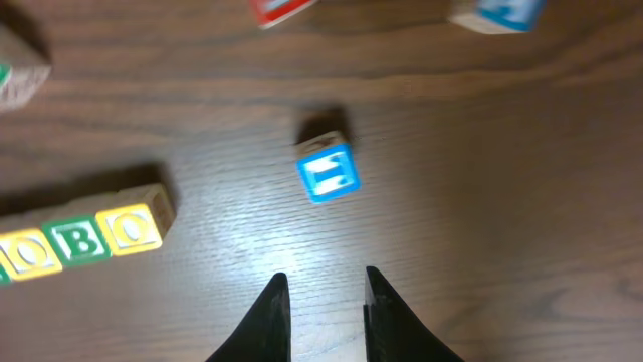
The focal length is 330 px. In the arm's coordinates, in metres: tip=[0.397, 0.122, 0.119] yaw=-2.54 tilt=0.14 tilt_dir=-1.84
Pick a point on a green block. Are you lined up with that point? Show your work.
Green block: pixel (74, 235)
Where the gripper would land: (300, 182)
Offset right in the image ≈ -0.129 m
Offset up in the image ≈ -0.028 m
Image right, in the arm's axes = (cos(yaw), sin(yaw)) = (cos(-2.54), sin(-2.54)) = (-0.824, -0.566)
Image up, in the arm's axes = (-sin(yaw), cos(yaw)) = (0.566, -0.824)
Move = offset right × image right + offset up × image up = -0.129 × (-0.824, -0.566) + (-0.028) × (0.566, -0.824) = (0.090, 0.096) m
Goal = tip + move = (0.397, 0.122) + (0.090, 0.096) = (0.487, 0.218) m
Length of the move = √(0.090² + 0.096²) = 0.132 m
Lined up (within 0.02 m)? 0.132 ≥ 0.02, so no
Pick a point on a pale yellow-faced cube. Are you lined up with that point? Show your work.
Pale yellow-faced cube: pixel (30, 261)
Where the gripper would land: (300, 182)
Offset right in the image ≈ -0.159 m
Offset up in the image ≈ -0.044 m
Image right, in the arm's axes = (cos(yaw), sin(yaw)) = (cos(-2.54), sin(-2.54)) = (-0.824, -0.566)
Image up, in the arm's axes = (-sin(yaw), cos(yaw)) = (0.566, -0.824)
Move = offset right × image right + offset up × image up = -0.159 × (-0.824, -0.566) + (-0.044) × (0.566, -0.824) = (0.106, 0.126) m
Goal = tip + move = (0.397, 0.122) + (0.106, 0.126) = (0.503, 0.248) m
Length of the move = √(0.106² + 0.126²) = 0.165 m
Lined up (within 0.02 m)? 0.165 ≥ 0.02, so no
